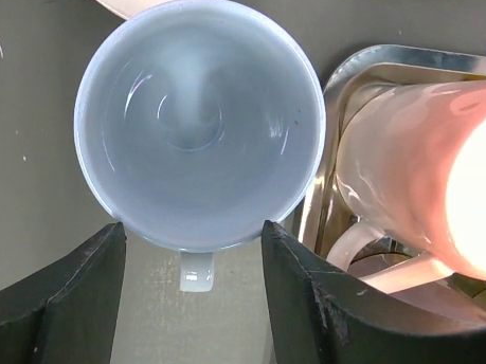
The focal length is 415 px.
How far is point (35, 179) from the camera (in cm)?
23.5
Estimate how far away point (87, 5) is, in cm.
21.8
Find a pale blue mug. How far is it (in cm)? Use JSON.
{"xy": [200, 127], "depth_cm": 19.7}
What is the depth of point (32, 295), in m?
0.084
